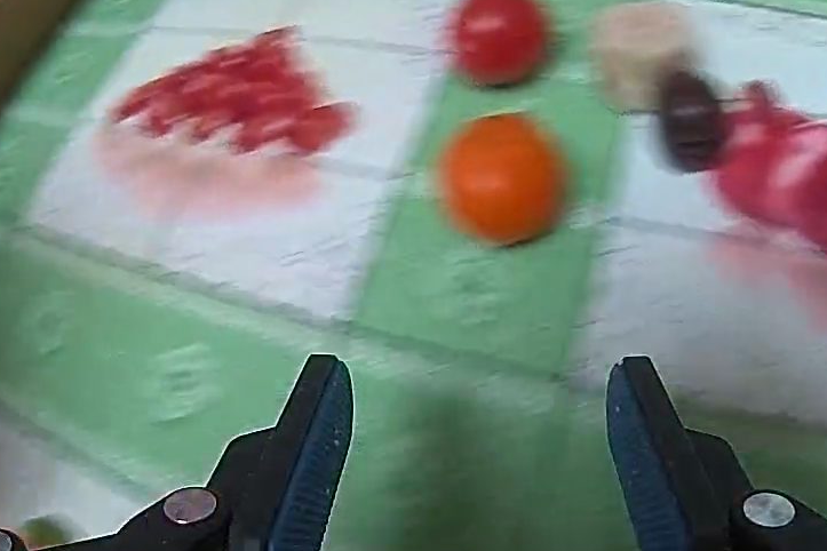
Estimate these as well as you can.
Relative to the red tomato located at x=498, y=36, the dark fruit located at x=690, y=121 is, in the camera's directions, 2 in to the right, 1 in down and 1 in back.
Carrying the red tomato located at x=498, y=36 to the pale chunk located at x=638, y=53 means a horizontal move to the right in the frame.
